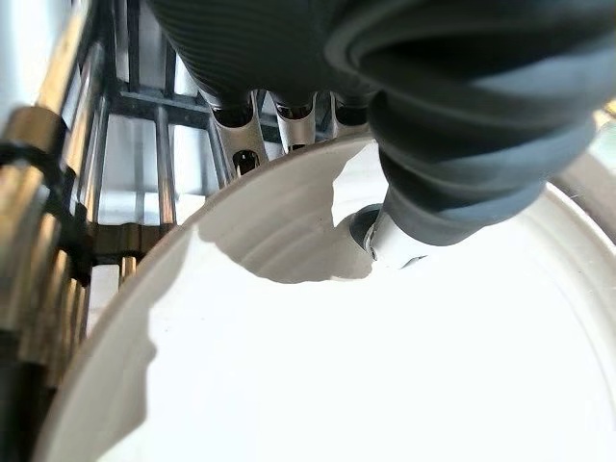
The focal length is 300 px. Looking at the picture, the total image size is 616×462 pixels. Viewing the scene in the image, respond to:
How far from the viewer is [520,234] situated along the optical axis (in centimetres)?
14.2

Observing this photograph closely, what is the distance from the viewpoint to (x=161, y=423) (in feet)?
0.291

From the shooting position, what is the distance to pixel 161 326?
0.299ft

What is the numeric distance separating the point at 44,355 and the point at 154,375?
31 mm

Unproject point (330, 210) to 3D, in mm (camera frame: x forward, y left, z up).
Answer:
(119, -6, 15)

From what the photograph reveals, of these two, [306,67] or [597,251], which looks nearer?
[306,67]

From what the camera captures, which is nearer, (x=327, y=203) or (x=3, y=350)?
(x=3, y=350)

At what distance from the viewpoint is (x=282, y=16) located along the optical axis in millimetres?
62

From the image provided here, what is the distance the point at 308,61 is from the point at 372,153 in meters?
0.048

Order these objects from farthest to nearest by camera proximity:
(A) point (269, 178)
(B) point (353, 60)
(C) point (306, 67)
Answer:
(A) point (269, 178) > (C) point (306, 67) > (B) point (353, 60)

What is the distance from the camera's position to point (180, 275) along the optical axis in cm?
9.4

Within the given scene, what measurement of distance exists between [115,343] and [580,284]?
0.186 metres

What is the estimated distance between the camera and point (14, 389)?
7.6cm

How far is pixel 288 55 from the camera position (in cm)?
7.3

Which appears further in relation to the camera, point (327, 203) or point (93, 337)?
point (327, 203)

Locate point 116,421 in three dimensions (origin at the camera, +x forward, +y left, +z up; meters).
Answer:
(0.082, 0.054, -0.047)

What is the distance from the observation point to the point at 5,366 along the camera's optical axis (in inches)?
2.94

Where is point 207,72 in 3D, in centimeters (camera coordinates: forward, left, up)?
(8.3, 2.9, 4.8)

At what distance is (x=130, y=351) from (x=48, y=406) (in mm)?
28

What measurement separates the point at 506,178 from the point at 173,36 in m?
0.079

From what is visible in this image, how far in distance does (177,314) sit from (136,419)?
0.030 meters

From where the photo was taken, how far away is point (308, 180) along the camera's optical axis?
0.372 feet

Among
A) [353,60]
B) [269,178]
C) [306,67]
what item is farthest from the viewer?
[269,178]
